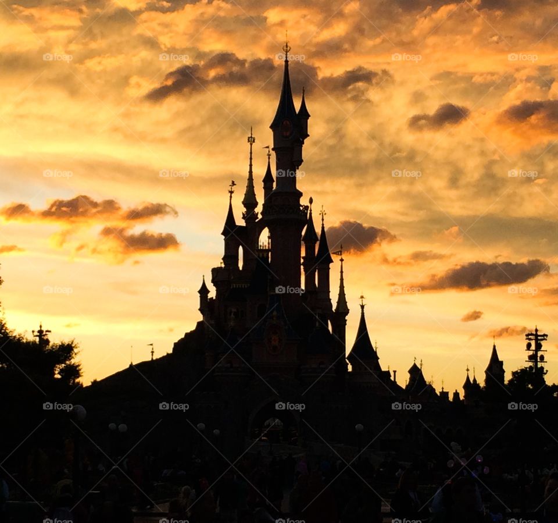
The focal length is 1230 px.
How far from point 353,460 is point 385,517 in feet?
81.0

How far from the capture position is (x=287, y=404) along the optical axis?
79375 millimetres

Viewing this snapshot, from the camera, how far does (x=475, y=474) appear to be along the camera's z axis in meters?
33.0

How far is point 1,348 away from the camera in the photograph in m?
47.3

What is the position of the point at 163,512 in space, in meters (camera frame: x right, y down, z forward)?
(-3.07, 6.67, 32.66)

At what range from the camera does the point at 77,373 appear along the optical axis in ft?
185

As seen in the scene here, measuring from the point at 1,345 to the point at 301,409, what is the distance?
3408 cm

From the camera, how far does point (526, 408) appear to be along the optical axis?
39.0 m

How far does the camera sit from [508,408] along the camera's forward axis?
6031 centimetres

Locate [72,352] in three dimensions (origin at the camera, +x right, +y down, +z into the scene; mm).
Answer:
(-9550, 4218, 56719)

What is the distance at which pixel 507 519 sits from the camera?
2672 cm

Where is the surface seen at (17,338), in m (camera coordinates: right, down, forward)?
(-11.66, 3.42, 54.62)

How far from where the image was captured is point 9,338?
4962cm

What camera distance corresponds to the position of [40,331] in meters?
66.7
